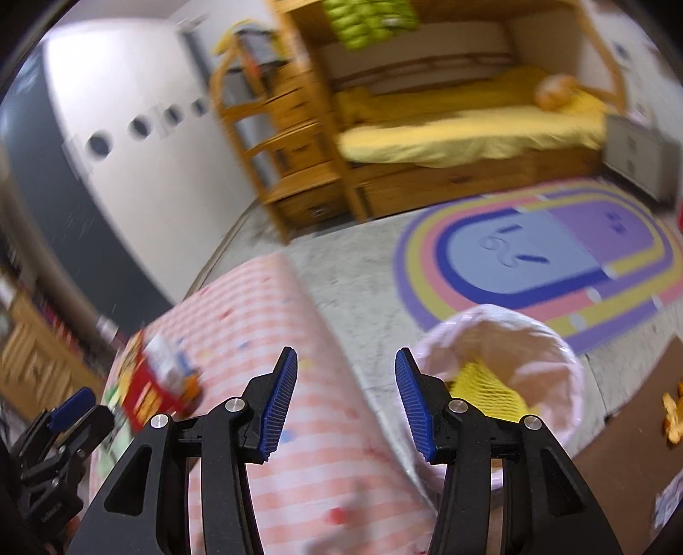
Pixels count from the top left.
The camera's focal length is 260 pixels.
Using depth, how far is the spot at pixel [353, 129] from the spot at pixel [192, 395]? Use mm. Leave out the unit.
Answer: 1657
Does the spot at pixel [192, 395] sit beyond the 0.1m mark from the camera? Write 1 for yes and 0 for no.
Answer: 1
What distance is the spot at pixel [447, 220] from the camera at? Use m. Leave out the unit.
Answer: 1.074
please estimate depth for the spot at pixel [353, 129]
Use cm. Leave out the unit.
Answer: 143.6
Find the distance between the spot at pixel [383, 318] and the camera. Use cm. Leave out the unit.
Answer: 81.7
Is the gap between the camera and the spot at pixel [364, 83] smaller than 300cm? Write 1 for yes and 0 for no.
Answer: 1
